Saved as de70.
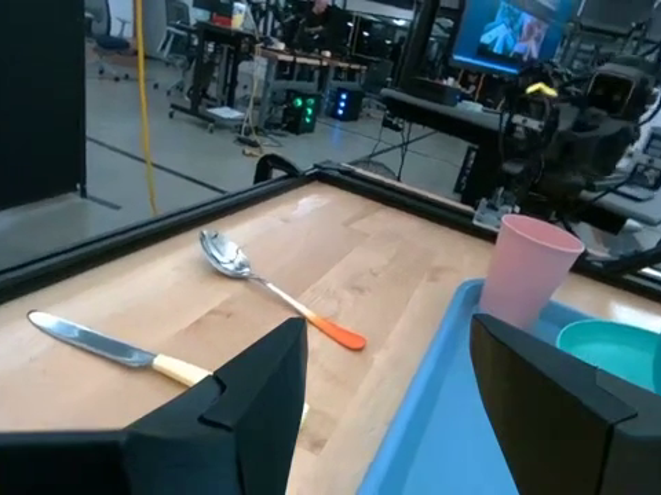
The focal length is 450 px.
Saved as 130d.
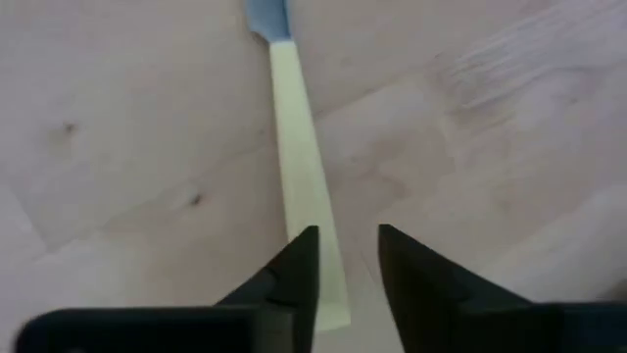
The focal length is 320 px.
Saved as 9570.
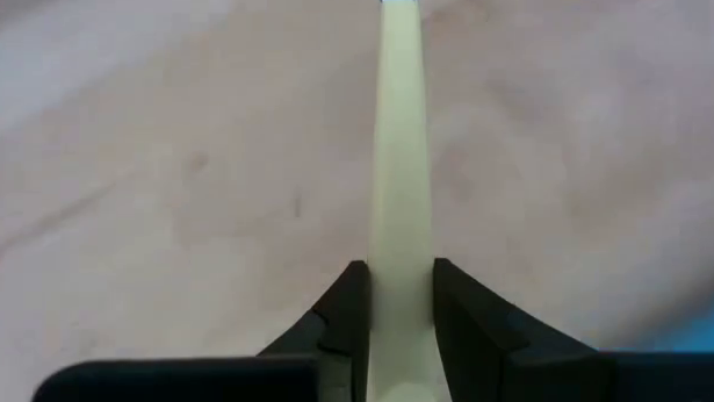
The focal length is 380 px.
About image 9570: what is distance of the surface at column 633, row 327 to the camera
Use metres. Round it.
Roughly 0.2 meters
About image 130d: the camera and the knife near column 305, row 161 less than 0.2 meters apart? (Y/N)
Y
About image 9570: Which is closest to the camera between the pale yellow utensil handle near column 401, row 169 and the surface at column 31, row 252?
The pale yellow utensil handle near column 401, row 169
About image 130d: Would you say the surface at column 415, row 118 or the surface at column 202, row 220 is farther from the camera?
The surface at column 415, row 118
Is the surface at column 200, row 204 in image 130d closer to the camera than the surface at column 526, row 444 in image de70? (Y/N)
N
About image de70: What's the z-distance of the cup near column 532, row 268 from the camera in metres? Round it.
Roughly 0.4 meters
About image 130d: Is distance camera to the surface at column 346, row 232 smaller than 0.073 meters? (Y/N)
N
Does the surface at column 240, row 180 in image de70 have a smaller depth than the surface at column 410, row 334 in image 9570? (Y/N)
N
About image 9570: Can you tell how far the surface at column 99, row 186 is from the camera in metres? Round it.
Roughly 0.2 meters
